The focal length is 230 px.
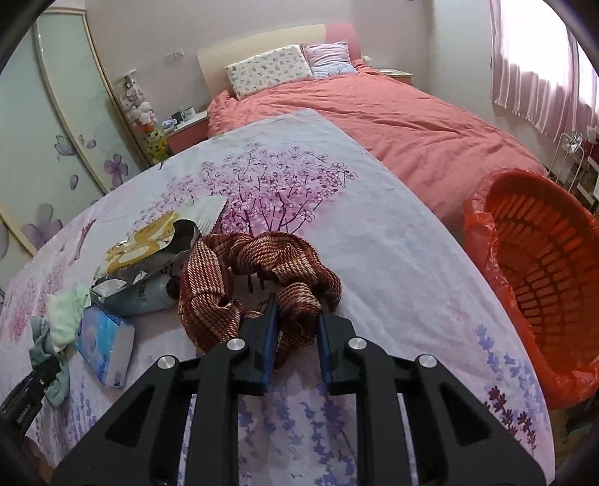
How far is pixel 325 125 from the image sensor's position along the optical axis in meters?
0.282

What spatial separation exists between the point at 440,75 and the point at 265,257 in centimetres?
313.6

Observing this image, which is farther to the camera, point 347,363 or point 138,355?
point 138,355

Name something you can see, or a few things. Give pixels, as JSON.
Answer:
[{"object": "red basket", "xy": [539, 277]}]

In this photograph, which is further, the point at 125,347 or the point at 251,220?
the point at 251,220

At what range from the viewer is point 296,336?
100 millimetres

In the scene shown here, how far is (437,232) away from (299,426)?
0.145 meters

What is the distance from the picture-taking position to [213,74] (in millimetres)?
1462

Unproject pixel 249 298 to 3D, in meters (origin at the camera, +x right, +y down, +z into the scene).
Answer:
(-0.030, 0.034, 0.137)

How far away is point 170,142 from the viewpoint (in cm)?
156.9

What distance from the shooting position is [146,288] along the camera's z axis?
0.428ft

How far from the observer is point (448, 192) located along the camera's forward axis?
0.493 meters

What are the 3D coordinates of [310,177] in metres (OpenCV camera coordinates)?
(0.011, -0.061, 0.204)

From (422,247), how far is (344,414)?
0.109 meters

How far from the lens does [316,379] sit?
100mm

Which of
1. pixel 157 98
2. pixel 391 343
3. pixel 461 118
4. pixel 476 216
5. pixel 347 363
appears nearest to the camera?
pixel 347 363

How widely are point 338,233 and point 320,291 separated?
2.23 inches

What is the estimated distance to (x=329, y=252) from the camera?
148mm
